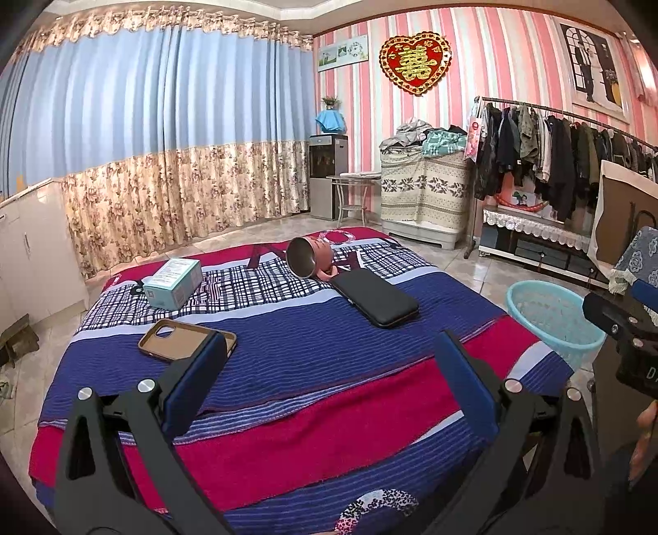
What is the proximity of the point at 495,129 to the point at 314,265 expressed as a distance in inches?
73.75

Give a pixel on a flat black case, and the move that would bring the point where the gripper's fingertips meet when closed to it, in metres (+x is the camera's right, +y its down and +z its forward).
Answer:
(376, 298), offset (0.075, 0.022, 0.258)

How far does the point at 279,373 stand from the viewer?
26.6 centimetres

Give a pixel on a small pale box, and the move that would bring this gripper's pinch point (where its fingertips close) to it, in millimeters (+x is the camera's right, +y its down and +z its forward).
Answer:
(172, 283), offset (-261, 2, 237)

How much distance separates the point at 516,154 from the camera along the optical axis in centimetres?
139.3

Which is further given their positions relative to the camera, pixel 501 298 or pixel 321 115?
pixel 321 115

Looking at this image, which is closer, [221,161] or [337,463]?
[337,463]

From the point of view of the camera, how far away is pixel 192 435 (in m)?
0.178

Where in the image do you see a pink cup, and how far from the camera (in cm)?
(309, 257), 47.0 cm

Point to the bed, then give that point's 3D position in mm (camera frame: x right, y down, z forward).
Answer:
[287,370], at (-47, 124, 270)

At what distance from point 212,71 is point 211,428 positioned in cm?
284.0

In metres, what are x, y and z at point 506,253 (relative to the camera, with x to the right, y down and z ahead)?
(1.462, -0.069, 1.718)

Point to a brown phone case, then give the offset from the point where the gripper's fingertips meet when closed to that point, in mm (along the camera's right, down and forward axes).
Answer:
[187, 339], offset (-202, 76, 182)

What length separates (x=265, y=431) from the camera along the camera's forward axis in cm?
19.4

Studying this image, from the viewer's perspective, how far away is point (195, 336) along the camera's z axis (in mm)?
319

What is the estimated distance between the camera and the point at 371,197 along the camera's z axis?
2.746 meters

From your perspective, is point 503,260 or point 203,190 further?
point 203,190

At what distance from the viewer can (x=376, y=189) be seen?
2650 mm

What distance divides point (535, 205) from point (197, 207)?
10.531ft

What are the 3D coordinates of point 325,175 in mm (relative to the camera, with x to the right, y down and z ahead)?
(-34, -1017, 2877)

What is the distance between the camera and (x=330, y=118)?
264.8 cm

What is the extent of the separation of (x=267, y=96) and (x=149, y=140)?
1.415m
